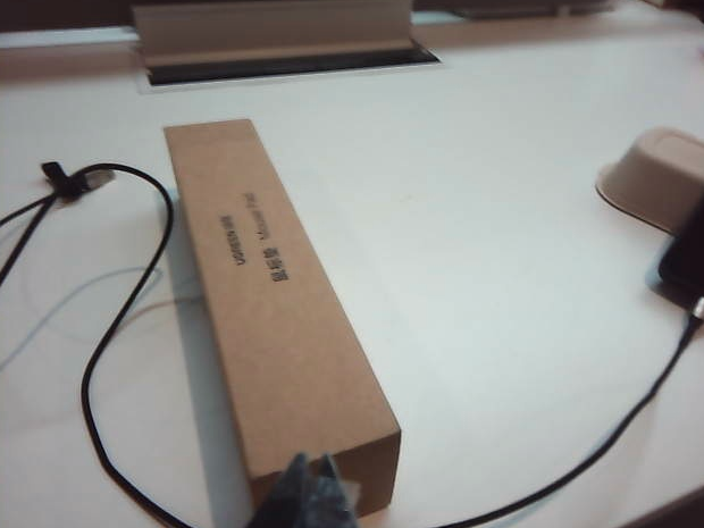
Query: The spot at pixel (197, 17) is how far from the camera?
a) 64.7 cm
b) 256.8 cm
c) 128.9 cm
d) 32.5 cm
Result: a
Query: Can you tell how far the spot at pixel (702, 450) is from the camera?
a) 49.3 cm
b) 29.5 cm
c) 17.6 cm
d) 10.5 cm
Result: b
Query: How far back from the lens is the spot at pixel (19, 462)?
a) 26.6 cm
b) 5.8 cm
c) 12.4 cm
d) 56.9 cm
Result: a
